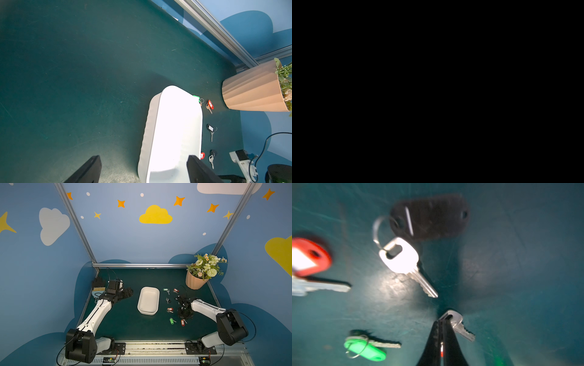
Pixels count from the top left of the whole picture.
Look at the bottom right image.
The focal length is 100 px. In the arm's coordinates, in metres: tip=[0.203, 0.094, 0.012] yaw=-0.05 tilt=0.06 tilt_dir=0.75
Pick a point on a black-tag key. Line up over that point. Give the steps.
Black-tag key: at (402, 258)
Where the gripper would land: (437, 323)
Gap right in the image ~ -0.026 m
Gap up in the image ~ 0.063 m
Image right, in the arm's axes = (cos(yaw), sin(yaw)) = (cos(-0.05), sin(-0.05)) = (0.999, -0.050)
Image up, in the arm's axes = (-sin(yaw), cos(yaw)) = (0.050, 0.999)
Move = gap right * image right + gap up * image up = -0.026 * (0.999, -0.050) + 0.063 * (0.050, 0.999) = (-0.023, 0.064) m
Goal = tip + move = (0.203, 0.094) + (-0.023, 0.064) = (0.180, 0.158) m
Distance to move = sqrt((-0.023)**2 + 0.064**2) = 0.068 m
Lined up before the move (within 0.02 m)? 0.068 >= 0.02, so no
